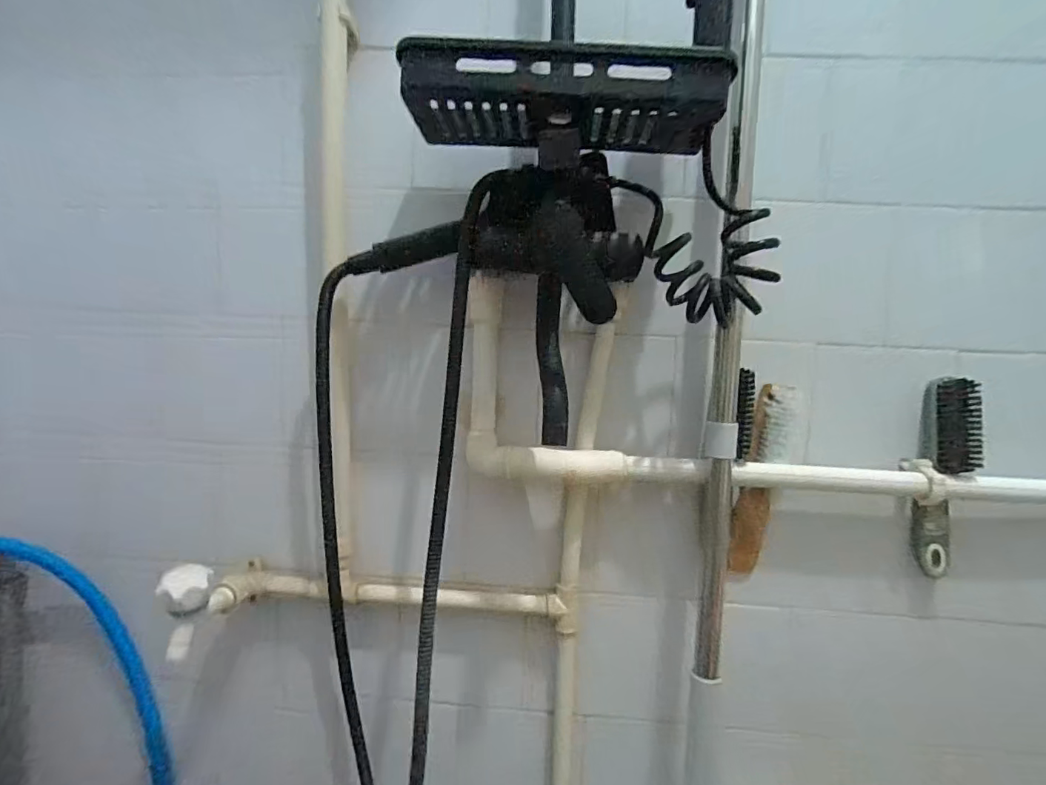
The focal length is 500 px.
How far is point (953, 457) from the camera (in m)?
0.505
